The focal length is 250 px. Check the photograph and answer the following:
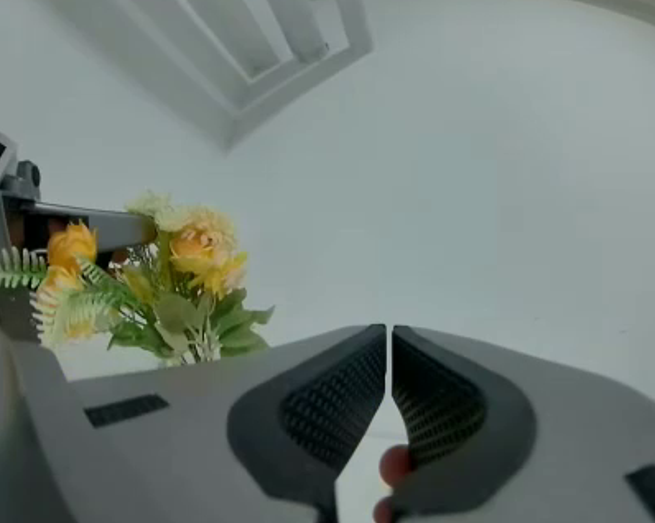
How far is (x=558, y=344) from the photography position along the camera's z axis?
0.463 m

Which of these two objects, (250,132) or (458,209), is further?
(250,132)

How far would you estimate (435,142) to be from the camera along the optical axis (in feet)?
2.020

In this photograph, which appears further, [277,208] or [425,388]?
[277,208]

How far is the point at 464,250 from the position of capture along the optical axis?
1.869 feet

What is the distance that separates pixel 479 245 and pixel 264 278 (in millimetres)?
615

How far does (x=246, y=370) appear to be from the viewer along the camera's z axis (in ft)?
0.257

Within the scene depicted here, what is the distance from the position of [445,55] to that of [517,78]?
0.278 m

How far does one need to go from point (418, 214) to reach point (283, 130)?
21.90 inches

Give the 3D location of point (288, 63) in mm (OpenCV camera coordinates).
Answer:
(-207, -800, 852)

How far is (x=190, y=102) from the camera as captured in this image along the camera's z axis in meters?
0.707

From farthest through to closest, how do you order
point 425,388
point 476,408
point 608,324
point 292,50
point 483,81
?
point 292,50, point 483,81, point 608,324, point 425,388, point 476,408

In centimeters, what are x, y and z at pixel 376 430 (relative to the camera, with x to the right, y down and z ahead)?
(10.4, 45.0, 61.6)

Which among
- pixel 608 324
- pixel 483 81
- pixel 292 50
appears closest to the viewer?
pixel 608 324

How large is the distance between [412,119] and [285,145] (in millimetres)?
433

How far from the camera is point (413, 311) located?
23.91 inches

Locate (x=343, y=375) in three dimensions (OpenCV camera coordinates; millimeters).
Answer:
(4, 38, 83)

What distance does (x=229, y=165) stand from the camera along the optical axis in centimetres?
87.6

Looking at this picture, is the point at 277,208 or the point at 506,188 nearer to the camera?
the point at 506,188

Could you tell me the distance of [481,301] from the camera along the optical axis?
0.547 meters

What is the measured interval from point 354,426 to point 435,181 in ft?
2.136

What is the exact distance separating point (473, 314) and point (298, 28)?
3.574 feet

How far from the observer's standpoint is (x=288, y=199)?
2.518 feet
